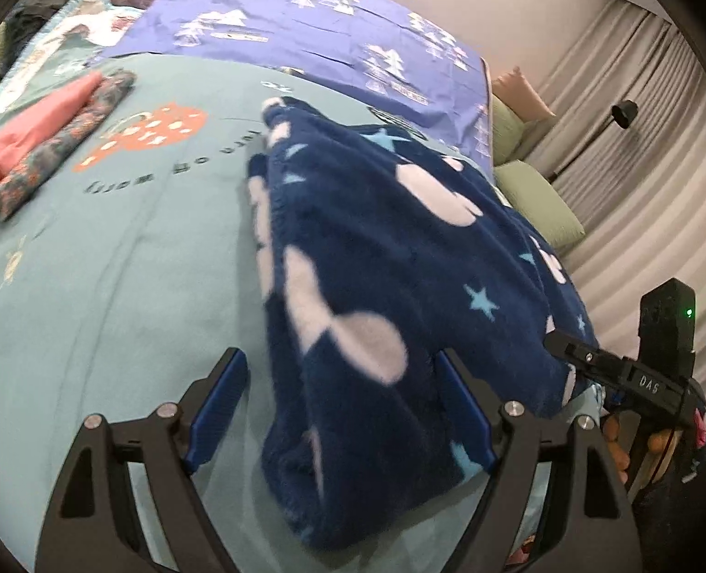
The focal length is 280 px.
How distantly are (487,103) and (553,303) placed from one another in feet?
4.164

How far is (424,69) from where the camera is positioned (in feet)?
2.787

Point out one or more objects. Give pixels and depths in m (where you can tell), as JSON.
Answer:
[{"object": "navy fleece garment", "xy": [388, 274], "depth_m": 0.117}, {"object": "teal bedspread", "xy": [120, 274], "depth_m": 0.112}, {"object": "folded pink cloth", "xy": [24, 140]}, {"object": "purple sheet", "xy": [315, 38], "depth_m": 0.617}]

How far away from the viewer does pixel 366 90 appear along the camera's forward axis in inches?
25.73

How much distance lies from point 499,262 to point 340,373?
0.138 metres

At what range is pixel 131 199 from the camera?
13.8cm

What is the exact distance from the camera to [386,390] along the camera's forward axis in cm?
9.1

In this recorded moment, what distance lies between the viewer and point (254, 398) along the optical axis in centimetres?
11.2

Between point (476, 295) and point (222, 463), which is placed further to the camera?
point (476, 295)

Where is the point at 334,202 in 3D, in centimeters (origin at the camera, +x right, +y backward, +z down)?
(-0.8, -12.1, -3.7)

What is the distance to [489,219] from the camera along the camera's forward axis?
206 mm

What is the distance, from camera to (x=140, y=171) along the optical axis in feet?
0.503

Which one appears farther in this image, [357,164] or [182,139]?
[182,139]

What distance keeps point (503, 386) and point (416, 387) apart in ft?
0.194

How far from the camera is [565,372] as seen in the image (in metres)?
0.155

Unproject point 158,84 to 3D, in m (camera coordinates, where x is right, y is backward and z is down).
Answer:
(-0.290, -0.262, -0.304)

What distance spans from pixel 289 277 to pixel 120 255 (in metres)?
0.109

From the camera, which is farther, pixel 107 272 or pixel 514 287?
pixel 514 287
